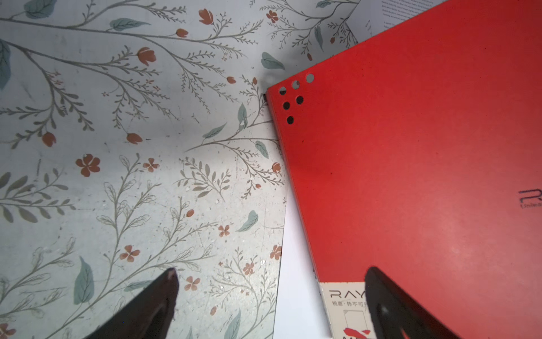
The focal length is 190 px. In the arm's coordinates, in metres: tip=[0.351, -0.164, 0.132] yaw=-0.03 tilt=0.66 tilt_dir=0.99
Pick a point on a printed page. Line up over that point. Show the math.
Printed page: pixel (375, 15)
Where the gripper would land: (227, 230)
Gap right in the image ≈ 0.228 m
Gap up in the image ≈ 0.298 m
Image right, in the arm's axes = (cos(yaw), sin(yaw)) = (cos(-0.03), sin(-0.03)) = (1.000, -0.030)
Image up, in the arm's axes = (-sin(yaw), cos(yaw)) = (0.030, 1.000)
Move = gap right × image right + gap up × image up = 0.228 × (1.000, -0.030) + 0.298 × (0.030, 1.000) = (0.237, 0.291) m
New position = tip + move = (0.351, -0.164) + (0.237, 0.291) = (0.588, 0.127) m
Distance to move = √(0.237² + 0.291²) = 0.375 m
Lined up before moving (within 0.02 m)? 0.375 ≥ 0.02, so no
